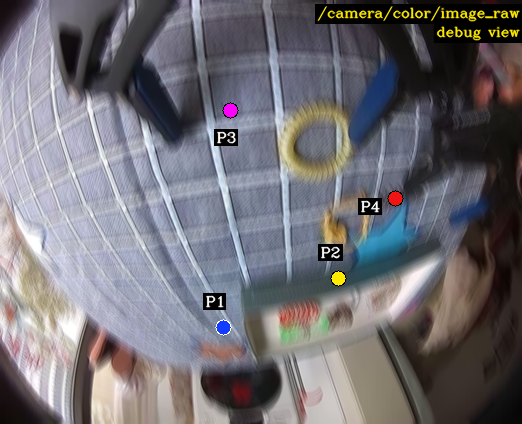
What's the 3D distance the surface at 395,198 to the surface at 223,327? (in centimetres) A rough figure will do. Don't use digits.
twenty-seven centimetres
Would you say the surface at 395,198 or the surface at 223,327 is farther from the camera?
the surface at 223,327
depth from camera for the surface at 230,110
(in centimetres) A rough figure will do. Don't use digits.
eleven centimetres
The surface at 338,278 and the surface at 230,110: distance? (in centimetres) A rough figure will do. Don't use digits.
nineteen centimetres
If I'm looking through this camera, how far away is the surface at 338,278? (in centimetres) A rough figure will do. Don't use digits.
nineteen centimetres
